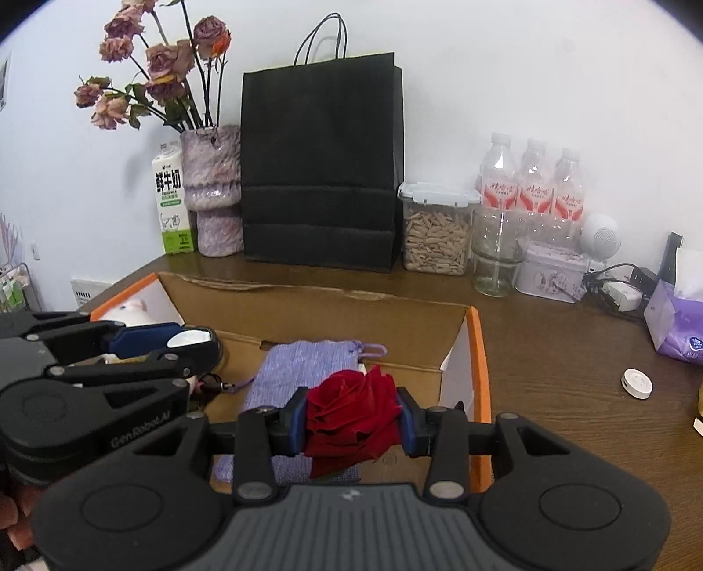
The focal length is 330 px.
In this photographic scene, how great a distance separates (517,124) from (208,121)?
510 mm

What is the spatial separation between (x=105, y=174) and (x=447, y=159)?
89.6 centimetres

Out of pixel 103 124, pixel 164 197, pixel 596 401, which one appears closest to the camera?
pixel 596 401

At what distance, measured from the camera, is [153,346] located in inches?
6.57

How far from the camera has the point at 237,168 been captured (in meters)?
0.50

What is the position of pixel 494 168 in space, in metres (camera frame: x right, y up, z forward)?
(0.220, 0.232, 0.436)

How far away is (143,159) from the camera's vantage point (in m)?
0.62

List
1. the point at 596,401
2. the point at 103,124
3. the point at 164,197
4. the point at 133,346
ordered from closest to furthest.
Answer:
the point at 133,346 → the point at 596,401 → the point at 103,124 → the point at 164,197

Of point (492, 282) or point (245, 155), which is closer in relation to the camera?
point (492, 282)

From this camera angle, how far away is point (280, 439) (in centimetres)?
9.1

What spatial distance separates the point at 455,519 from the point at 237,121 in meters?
0.68

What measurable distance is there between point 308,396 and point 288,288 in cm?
17.5

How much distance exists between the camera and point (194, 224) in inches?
23.05

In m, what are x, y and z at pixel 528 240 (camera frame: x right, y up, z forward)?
(0.260, 0.113, 0.423)

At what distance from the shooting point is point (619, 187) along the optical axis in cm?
40.2

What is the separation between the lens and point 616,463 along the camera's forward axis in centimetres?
17.6

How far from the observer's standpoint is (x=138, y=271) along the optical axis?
1.733ft

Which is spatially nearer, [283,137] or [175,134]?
[283,137]

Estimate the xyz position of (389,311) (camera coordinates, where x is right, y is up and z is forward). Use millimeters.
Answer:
(31, 5, 266)

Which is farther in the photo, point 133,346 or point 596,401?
point 596,401

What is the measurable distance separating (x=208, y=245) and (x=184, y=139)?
20.4 cm

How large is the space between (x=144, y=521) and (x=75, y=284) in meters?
1.39

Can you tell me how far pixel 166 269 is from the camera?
0.52 meters
